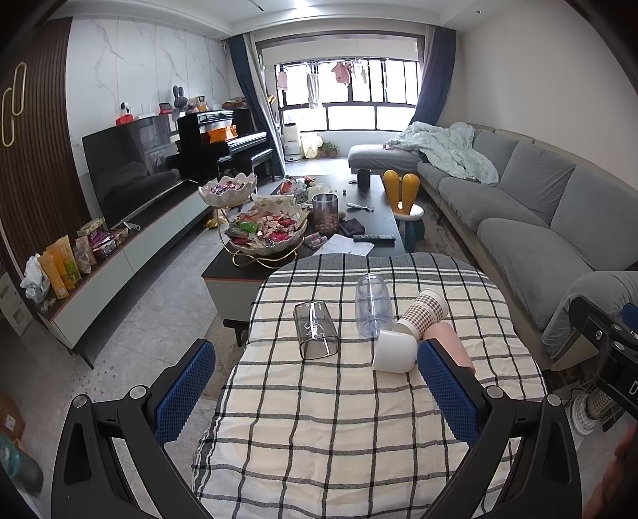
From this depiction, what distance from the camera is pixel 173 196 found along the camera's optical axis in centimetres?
179.6

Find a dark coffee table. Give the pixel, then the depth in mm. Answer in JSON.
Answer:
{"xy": [371, 224], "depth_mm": 992}

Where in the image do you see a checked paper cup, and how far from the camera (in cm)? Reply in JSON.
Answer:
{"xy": [422, 315], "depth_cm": 39.1}

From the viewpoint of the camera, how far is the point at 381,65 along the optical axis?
310.1cm

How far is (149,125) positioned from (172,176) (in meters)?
0.573

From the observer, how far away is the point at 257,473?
24.1cm

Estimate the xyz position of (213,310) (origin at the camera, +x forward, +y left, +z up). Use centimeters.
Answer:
(121.3, 54.8, -20.9)

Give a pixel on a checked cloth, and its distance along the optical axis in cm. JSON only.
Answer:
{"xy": [339, 439], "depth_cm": 28.3}

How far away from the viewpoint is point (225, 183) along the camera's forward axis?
777mm

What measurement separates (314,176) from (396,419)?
1639 mm

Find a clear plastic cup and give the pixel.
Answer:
[373, 306]

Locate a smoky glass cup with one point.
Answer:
(316, 329)

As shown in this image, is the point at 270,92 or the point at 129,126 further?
the point at 270,92

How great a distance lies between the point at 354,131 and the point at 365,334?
461.3 centimetres

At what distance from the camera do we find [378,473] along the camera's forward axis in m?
0.235

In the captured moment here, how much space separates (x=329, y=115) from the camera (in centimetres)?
392.0

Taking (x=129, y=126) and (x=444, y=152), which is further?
(x=444, y=152)

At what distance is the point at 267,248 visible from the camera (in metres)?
0.717

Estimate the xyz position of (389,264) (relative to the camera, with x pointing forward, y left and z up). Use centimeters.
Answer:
(60.1, -18.6, 1.7)

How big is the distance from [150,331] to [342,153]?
4.379 metres

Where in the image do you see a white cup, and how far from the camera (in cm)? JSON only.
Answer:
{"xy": [394, 351], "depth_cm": 33.9}

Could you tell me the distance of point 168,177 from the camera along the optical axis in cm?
184.9

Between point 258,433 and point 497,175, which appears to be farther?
point 497,175
